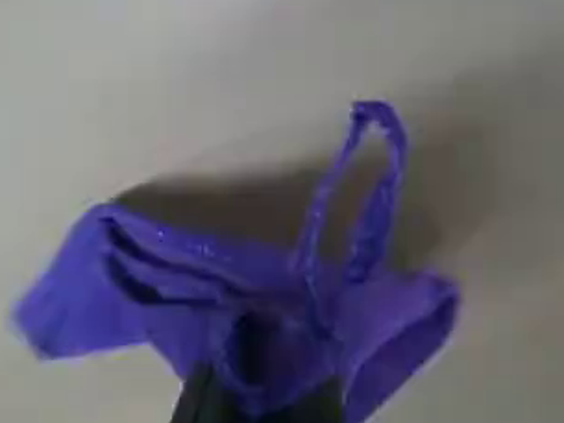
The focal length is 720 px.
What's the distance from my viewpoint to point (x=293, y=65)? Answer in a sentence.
The depth is 28.4 centimeters.

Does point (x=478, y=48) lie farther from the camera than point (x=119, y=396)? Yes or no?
No.

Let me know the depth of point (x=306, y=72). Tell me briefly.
Looks like 28.5 centimeters.

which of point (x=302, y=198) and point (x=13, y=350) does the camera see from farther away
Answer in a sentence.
It's point (x=13, y=350).

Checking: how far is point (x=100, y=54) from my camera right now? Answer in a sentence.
That's 29.4 centimeters.

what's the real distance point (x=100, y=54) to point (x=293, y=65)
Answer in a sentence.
They're about 8.0 centimeters apart.

